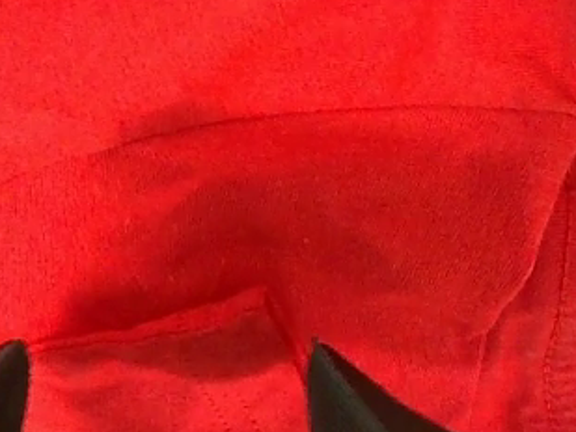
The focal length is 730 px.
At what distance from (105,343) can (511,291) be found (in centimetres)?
8.8

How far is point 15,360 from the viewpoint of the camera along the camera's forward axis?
135 mm

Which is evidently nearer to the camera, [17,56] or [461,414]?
[17,56]

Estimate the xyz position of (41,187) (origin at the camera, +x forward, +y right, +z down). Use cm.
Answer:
(15.0, -5.2, -0.6)

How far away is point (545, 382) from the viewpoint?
0.549 feet

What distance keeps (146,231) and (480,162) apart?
69mm

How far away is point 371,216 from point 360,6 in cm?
4.2

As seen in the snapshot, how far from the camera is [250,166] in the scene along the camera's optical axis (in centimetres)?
15.2

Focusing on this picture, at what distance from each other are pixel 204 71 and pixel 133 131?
0.061 ft

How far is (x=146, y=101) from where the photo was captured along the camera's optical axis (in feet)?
0.483

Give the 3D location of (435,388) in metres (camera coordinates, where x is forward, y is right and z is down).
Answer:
(0.165, 0.032, 0.038)

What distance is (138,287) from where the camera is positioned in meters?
0.156

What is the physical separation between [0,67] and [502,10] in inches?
3.85

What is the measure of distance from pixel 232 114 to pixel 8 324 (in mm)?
68

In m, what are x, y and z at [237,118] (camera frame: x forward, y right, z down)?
(0.149, -0.011, -0.020)

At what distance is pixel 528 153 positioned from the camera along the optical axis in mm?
152

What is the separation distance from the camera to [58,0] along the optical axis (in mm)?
141

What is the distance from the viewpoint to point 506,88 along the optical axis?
149 millimetres

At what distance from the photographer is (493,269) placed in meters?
0.159
